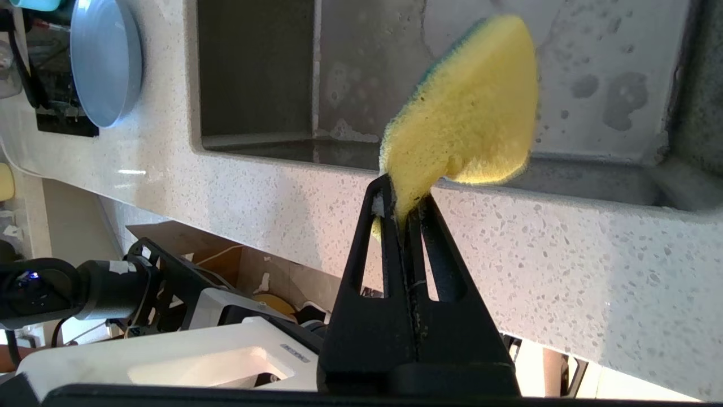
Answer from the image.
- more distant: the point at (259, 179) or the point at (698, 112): point at (259, 179)
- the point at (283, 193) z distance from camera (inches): 14.5
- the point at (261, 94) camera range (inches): 21.2
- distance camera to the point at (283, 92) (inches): 22.5
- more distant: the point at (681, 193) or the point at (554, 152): point at (554, 152)
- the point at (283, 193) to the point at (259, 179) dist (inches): 1.5
